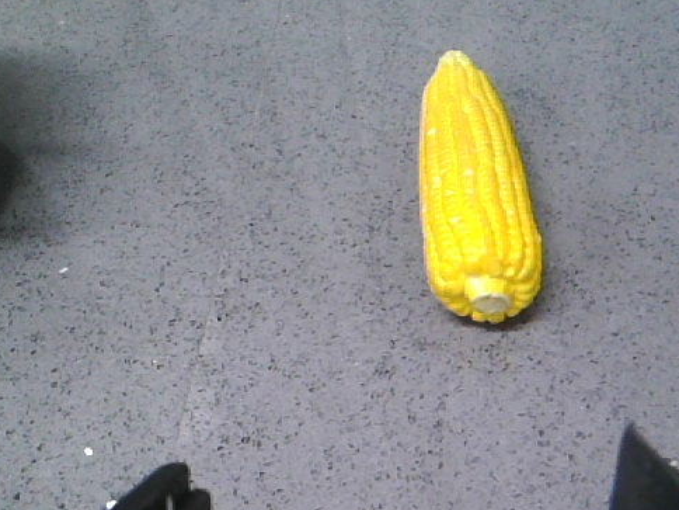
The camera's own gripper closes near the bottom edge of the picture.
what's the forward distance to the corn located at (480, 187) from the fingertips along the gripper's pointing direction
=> The corn located at (480, 187) is 20.5 centimeters ahead.
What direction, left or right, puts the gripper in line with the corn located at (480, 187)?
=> right
